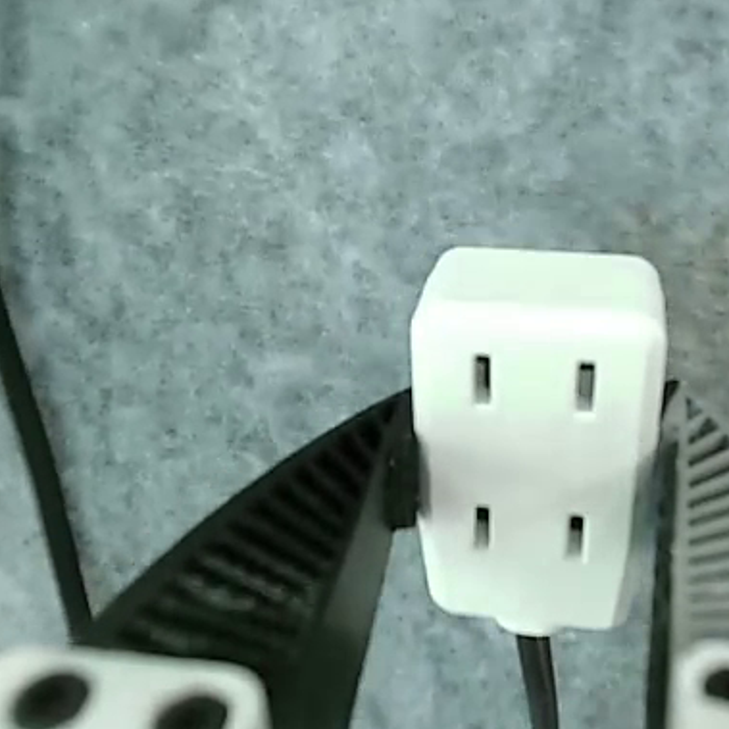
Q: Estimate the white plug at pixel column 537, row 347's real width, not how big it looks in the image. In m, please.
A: 0.03 metres
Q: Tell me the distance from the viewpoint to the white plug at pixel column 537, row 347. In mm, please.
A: 103 millimetres
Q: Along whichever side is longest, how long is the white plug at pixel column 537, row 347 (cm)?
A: 5 centimetres
